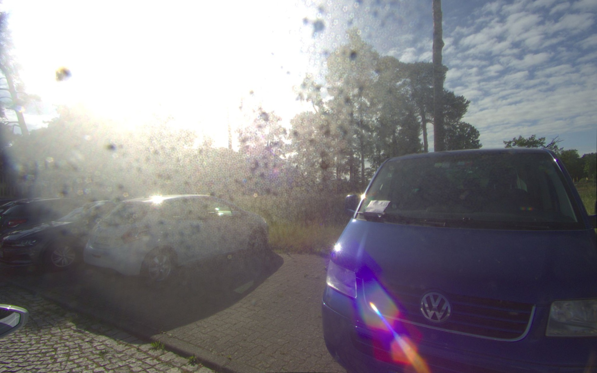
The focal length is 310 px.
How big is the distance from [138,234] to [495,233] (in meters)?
4.81

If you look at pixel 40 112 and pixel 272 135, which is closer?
pixel 40 112

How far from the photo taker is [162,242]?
5.20m

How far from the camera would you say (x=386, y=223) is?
2652 mm

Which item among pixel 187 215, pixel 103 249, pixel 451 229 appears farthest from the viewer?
pixel 187 215

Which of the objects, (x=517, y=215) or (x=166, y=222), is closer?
(x=517, y=215)

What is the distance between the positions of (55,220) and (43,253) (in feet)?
4.34

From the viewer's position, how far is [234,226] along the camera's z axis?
6.65 metres

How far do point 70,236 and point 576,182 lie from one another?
8176 millimetres

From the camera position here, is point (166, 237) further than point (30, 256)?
No

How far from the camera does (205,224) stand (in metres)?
6.01

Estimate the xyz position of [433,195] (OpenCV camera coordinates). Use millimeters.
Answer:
(1652, 37, 3749)

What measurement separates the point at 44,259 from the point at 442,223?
765 cm

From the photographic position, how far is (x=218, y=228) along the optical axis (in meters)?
6.25

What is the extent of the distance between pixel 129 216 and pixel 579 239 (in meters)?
5.94

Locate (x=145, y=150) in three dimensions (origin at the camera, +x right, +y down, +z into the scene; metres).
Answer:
(-16.55, -4.30, 33.07)

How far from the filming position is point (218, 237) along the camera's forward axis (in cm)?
623

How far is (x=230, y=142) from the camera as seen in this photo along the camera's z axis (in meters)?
32.7

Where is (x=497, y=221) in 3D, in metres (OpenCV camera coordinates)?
(1.37, 0.20, 2.11)

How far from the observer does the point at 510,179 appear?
10.8ft

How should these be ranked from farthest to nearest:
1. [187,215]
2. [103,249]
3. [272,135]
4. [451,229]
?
[272,135], [187,215], [103,249], [451,229]

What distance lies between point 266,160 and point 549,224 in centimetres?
6484

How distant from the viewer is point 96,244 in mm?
5321
